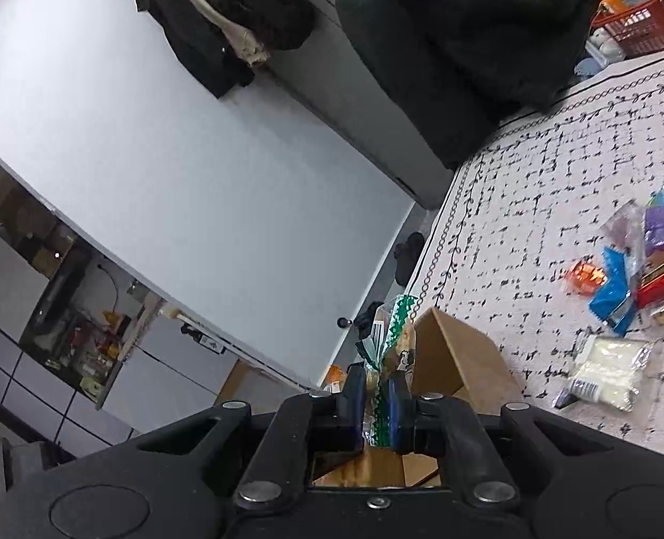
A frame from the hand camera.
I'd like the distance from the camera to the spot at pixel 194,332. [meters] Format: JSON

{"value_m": 1.558}

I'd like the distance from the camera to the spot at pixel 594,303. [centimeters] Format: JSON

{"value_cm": 23.7}

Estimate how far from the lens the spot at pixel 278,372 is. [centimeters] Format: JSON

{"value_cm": 160.4}

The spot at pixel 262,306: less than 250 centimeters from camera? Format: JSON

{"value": true}

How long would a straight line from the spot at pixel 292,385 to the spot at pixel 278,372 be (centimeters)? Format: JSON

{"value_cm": 8.5}

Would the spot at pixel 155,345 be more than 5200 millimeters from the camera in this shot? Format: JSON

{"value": false}

